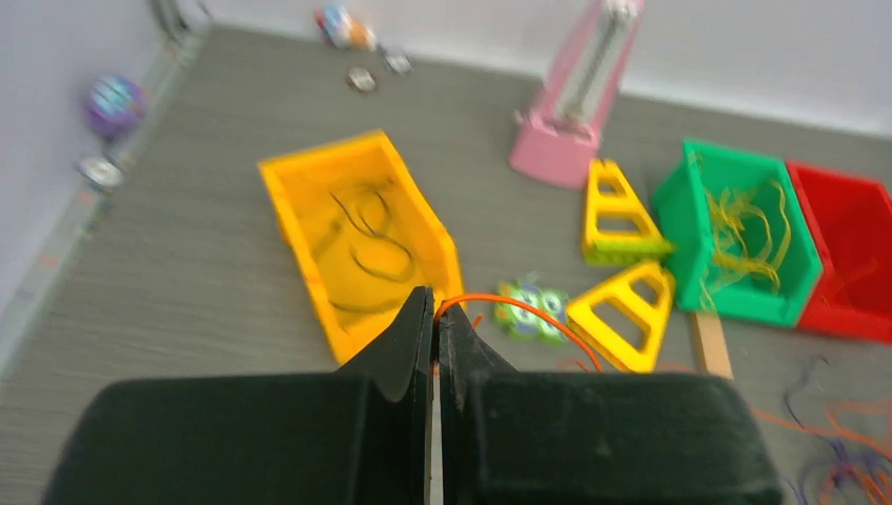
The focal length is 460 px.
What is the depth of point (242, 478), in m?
0.030
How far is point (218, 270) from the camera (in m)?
0.420
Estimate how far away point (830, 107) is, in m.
0.679
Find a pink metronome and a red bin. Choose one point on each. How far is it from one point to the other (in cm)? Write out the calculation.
Pink metronome: at (562, 123), depth ≈ 49.0 cm
Red bin: at (844, 200), depth ≈ 51.9 cm
Offset across the image ≈ 34.3 cm
Depth offset = 51.9 − 49.0 = 2.9 cm
Distance = √(offset across the image² + depth offset²) = √(34.3² + 2.9²) = 34.4 cm
